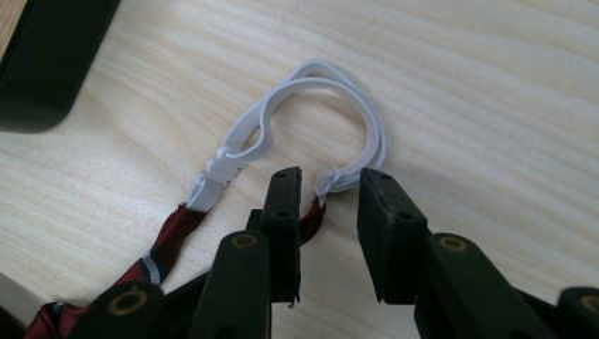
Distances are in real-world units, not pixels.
<question>Report the point-to-point distance between the spot at (247, 233) and the spot at (505, 110).</question>
<answer>107 mm</answer>
<question>Estimate the distance that separates the spot at (125, 28) and the spot at (554, 226).</question>
<answer>186 mm</answer>
<question>What's the spatial distance between the spot at (526, 125) and the spot at (149, 95)?</question>
<answer>149 mm</answer>
<question>How far is the spot at (125, 28) from where the picture was taken?</question>
<answer>126 mm</answer>
<question>Of the spot at (149, 95) and the spot at (247, 233), which has the smaller depth?</question>
<answer>The spot at (247, 233)</answer>
